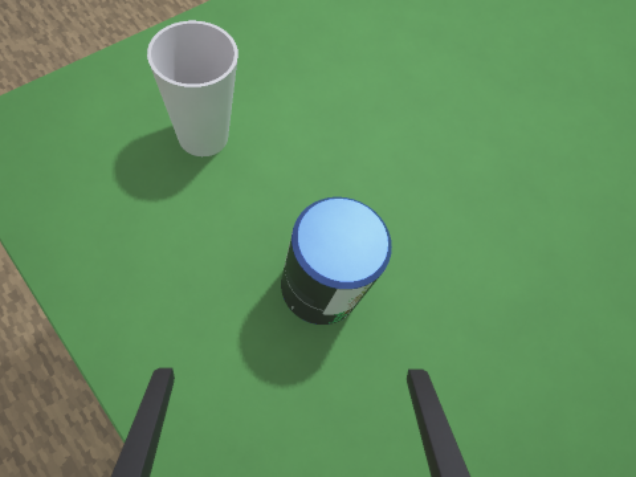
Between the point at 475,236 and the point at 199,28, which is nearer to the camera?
the point at 199,28

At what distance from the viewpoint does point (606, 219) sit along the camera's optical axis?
0.515 m

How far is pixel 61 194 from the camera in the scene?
0.431 meters

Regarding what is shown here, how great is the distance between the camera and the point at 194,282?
415 mm

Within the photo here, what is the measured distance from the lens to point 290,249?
339 millimetres

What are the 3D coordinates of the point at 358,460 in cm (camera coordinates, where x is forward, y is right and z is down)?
(37.5, 3.2, 18.0)

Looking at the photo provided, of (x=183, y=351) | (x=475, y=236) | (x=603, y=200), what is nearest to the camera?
(x=183, y=351)

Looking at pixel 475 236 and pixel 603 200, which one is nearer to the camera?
pixel 475 236

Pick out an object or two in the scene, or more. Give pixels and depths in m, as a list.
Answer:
- can (333, 259): 0.326 m
- cup (194, 65): 0.433 m

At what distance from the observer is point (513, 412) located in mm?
412

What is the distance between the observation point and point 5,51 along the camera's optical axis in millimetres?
1391

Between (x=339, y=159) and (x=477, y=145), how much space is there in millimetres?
161

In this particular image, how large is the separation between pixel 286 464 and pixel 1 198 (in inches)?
14.18

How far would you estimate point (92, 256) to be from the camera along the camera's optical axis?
411 millimetres

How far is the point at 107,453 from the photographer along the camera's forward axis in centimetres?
98.1

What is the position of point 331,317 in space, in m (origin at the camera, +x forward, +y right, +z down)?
(0.391, 0.011, 0.067)

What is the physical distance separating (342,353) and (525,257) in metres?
0.216

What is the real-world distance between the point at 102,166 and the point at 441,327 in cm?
36.8
